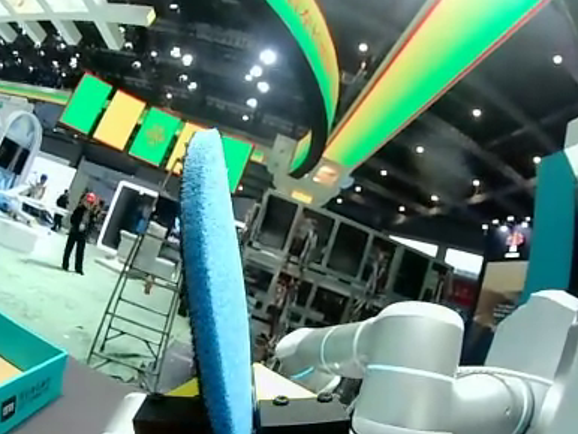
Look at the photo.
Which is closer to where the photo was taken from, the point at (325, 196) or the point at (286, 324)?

The point at (286, 324)

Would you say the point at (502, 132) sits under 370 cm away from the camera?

No

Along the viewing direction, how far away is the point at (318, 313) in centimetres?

242 cm

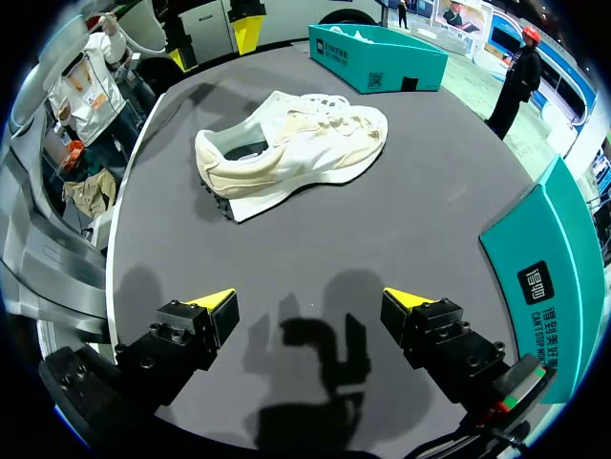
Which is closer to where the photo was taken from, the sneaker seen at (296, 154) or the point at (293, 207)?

The sneaker seen at (296, 154)

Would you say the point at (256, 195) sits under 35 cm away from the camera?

Yes

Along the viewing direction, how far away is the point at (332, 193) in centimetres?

28 cm

